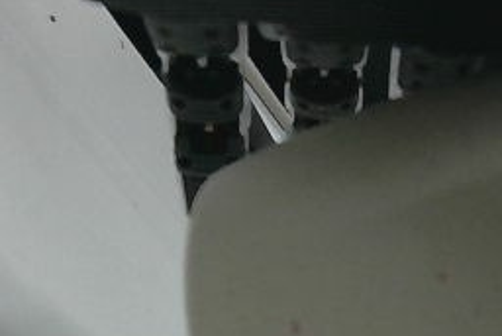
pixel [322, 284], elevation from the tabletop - 5.9 inches
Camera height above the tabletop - 7.0 inches
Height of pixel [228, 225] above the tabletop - 5.6 inches
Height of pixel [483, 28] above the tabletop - 7.1 inches
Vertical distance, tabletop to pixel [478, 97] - 6.9 inches
